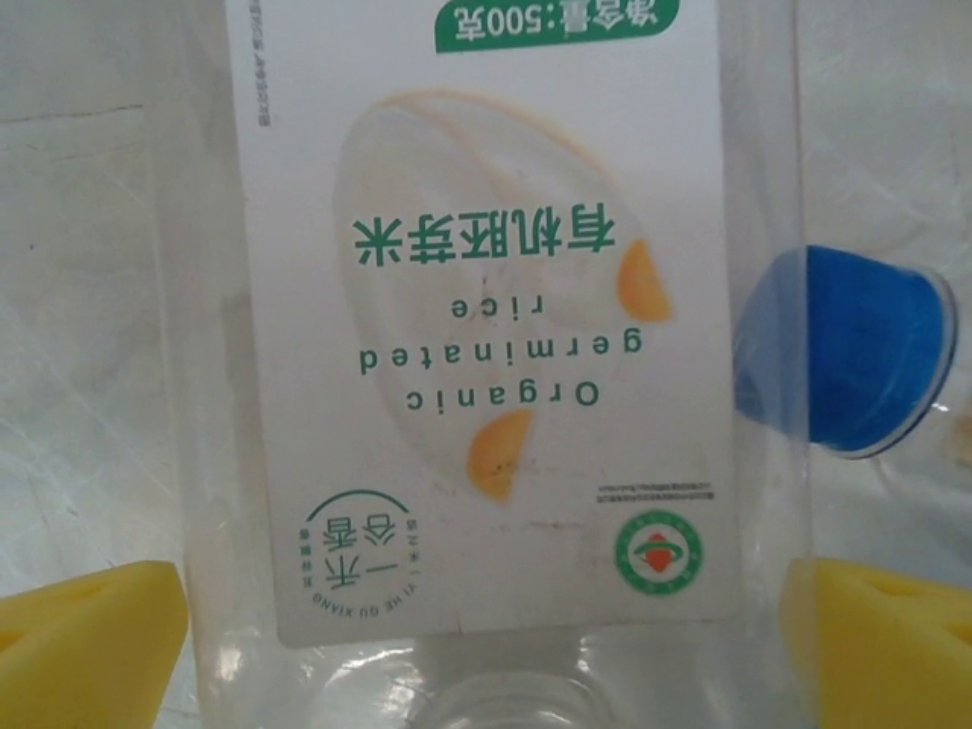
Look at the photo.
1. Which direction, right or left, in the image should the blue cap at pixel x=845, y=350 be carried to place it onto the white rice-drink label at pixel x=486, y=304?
left
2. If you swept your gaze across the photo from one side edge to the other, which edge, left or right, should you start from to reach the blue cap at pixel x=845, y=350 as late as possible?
left
